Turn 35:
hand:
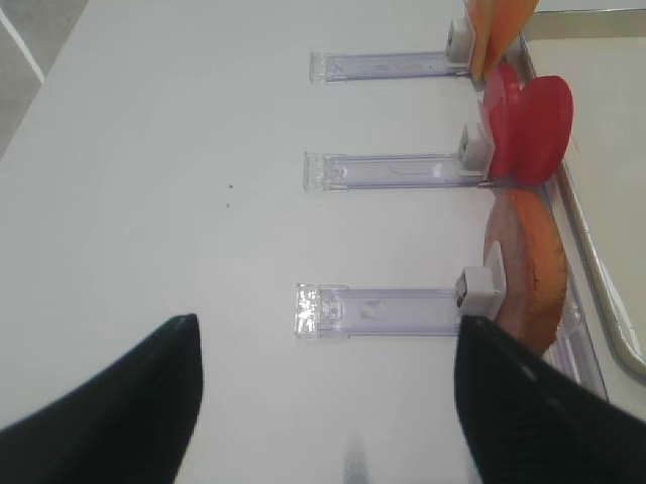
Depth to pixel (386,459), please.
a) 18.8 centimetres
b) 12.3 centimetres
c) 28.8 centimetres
c)

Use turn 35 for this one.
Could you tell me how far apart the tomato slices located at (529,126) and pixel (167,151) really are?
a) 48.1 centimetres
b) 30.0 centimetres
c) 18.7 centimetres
b)

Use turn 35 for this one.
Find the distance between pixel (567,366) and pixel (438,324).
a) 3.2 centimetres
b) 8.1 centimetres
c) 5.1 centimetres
b)

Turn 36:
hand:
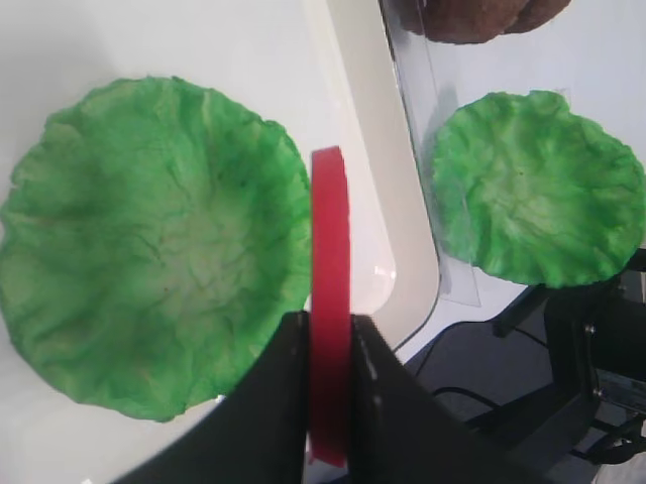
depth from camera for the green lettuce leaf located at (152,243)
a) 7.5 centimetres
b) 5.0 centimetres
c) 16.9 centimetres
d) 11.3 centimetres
c)

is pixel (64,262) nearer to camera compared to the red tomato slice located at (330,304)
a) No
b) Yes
a)

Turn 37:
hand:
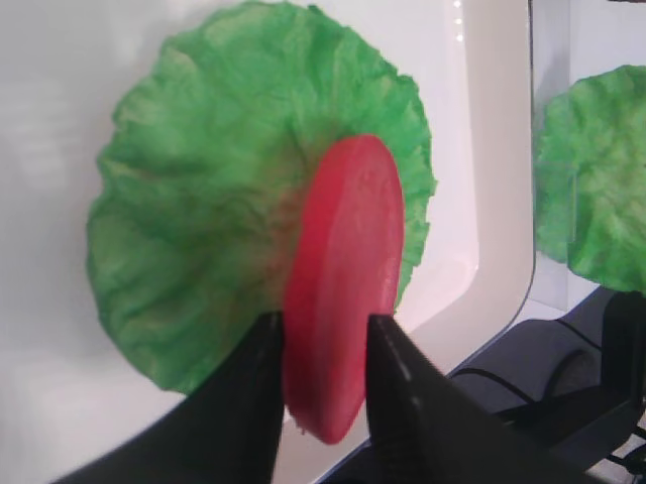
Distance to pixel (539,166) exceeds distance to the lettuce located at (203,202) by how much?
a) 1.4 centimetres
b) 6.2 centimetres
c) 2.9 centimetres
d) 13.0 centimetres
d)

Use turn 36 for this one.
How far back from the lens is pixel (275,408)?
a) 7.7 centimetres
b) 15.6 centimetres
a)

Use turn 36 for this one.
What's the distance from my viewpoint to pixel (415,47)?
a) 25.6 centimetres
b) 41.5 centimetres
a)

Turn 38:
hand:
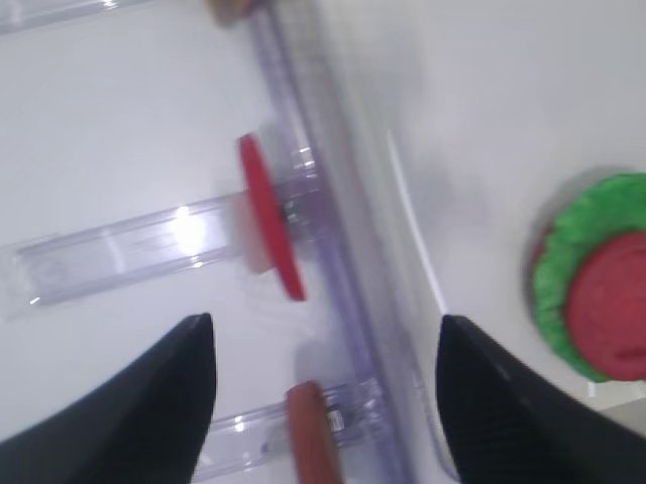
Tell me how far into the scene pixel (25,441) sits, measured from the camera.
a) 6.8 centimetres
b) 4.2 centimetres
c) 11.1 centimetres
a)

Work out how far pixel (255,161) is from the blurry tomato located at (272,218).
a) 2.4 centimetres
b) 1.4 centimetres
a)

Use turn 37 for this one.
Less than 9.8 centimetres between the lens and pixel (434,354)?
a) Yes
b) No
b)

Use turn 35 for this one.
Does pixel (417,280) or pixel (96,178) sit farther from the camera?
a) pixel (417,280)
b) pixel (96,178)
b)

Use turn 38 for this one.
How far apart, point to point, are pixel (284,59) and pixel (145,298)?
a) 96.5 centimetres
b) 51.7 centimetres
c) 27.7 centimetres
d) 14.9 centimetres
d)

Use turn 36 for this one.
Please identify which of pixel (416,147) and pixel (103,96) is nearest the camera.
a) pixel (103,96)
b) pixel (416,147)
a)

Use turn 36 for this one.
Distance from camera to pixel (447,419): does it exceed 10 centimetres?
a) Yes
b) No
b)

